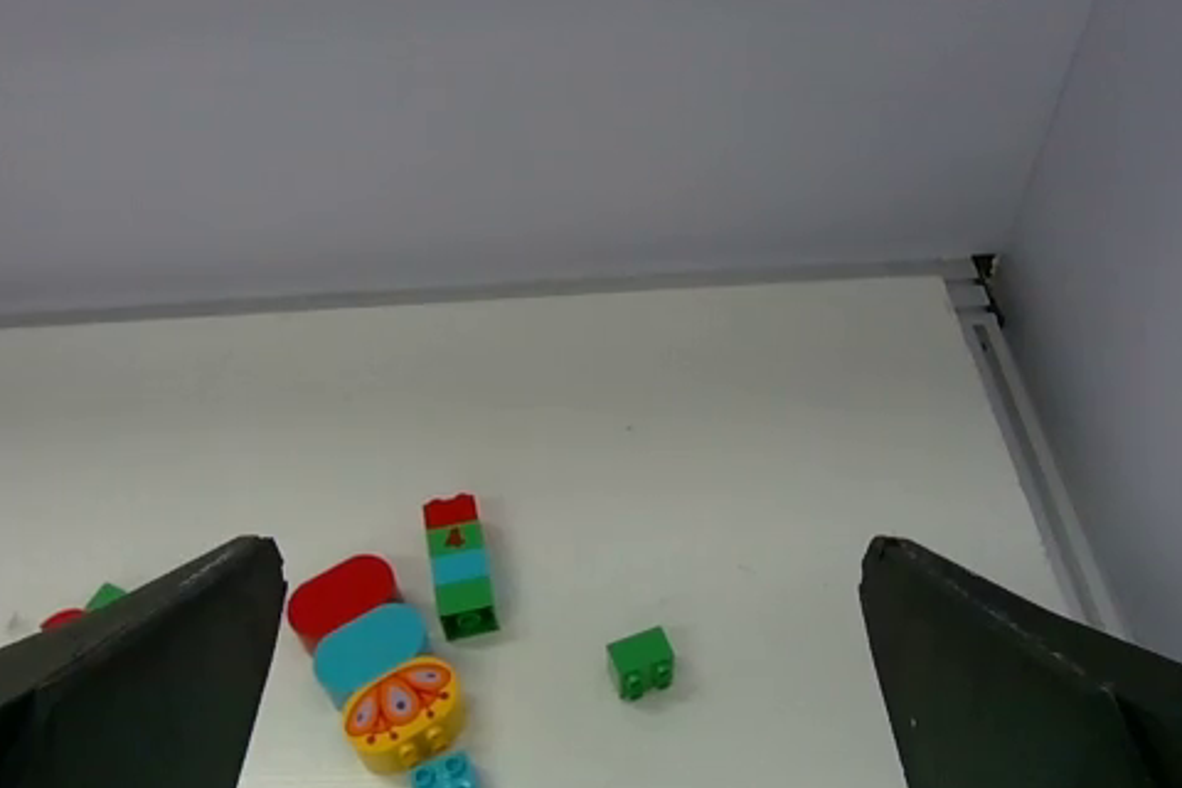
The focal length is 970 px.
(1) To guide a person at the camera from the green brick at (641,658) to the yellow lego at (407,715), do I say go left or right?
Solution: left
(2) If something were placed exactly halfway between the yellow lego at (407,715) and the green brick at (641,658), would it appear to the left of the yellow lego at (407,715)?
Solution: no
